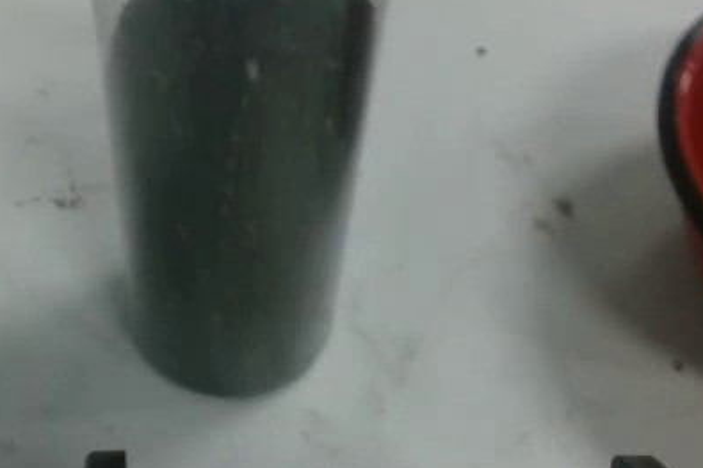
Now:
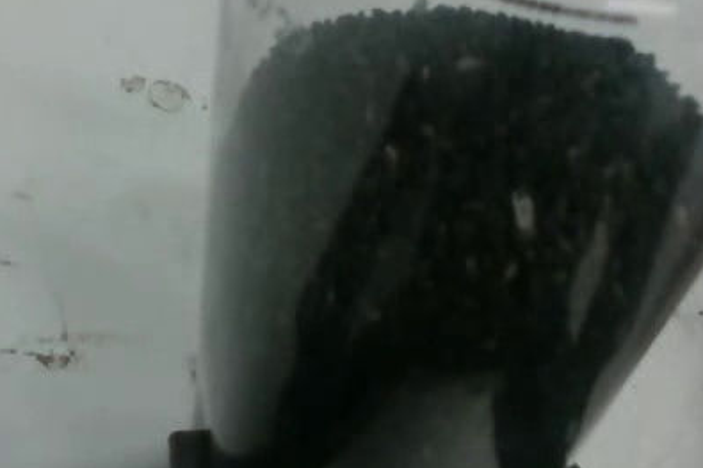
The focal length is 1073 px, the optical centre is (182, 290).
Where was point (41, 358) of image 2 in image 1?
[58, 203]
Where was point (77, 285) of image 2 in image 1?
[82, 154]
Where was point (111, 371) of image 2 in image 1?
[105, 210]
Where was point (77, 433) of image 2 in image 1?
[82, 250]
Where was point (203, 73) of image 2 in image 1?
out of view
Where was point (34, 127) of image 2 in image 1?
[50, 42]
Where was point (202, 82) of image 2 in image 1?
hidden
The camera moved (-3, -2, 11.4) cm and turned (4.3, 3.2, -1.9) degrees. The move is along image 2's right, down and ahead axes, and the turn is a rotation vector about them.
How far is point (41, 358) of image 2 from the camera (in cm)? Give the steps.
Match in image 1: (58, 203)
Lens distortion: small
With the camera's turn undone = (58, 203) rotated by (-4.3, -3.2, 1.9) degrees = (-1, 278)
Disparity in y = 278 − 358 = -80 px
Pixels from centre = 278 − 290 = -12 px
Depth = (focal length × move down − pixels from centre × move ahead) / disparity = (1073 × (-2) − (-12) × 11.4) / (-80) = (-2146 − (-136.8)) / (-80) = -2009.2 / (-80) = 25.1 cm
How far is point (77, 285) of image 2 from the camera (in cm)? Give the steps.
Match in image 1: (82, 154)
Lens distortion: small
With the camera's turn undone = (82, 154) rotated by (-4.3, -3.2, 1.9) degrees = (25, 230)
Disparity in y = 230 − 285 = -55 px
Pixels from centre = 230 − 290 = -60 px
Depth = (focal length × move down − pixels from centre × move ahead) / disparity = (1073 × (-2) − (-60) × 11.4) / (-55) = (-2146 − (-684)) / (-55) = -1462 / (-55) = 26.6 cm
